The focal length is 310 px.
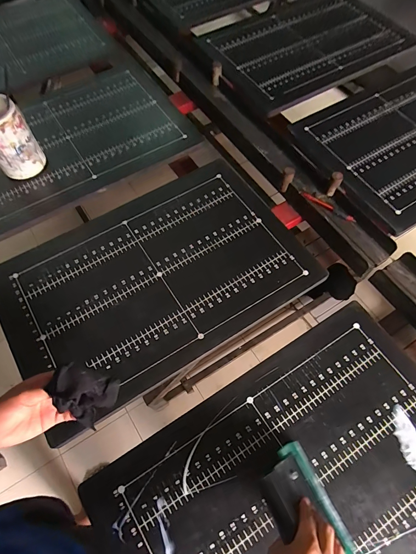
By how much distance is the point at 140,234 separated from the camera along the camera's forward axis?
2.304 feet

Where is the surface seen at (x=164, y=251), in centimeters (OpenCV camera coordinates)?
(-9.2, -4.8, 66.9)

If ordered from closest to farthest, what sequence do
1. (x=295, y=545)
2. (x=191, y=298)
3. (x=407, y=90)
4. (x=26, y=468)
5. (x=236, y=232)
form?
1. (x=295, y=545)
2. (x=191, y=298)
3. (x=236, y=232)
4. (x=407, y=90)
5. (x=26, y=468)

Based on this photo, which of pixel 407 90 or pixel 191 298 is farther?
pixel 407 90

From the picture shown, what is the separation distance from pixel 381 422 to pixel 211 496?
310mm

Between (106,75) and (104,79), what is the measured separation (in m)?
0.02

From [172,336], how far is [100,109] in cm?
73.8

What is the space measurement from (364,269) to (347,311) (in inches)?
4.13

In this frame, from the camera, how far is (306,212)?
0.75 m

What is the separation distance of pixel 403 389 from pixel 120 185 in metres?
0.75

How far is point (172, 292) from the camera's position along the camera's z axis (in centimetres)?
62.5

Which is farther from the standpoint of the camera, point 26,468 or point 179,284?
point 26,468

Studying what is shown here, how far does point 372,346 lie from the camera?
57.1 cm

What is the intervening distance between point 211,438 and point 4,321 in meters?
0.53

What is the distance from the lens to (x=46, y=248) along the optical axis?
70.5 centimetres

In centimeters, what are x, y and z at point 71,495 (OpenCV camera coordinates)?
(-57.1, 91.4, 120.5)

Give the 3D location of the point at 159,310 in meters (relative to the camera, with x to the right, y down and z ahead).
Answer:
(-0.095, 0.070, 0.604)

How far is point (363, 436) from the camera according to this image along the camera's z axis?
49.4 centimetres

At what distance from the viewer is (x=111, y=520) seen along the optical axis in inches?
17.30

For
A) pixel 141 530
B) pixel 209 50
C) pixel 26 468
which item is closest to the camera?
pixel 141 530

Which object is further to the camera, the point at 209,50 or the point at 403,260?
the point at 209,50

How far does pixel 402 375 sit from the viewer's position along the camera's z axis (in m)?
0.54

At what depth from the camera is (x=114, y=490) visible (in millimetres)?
459
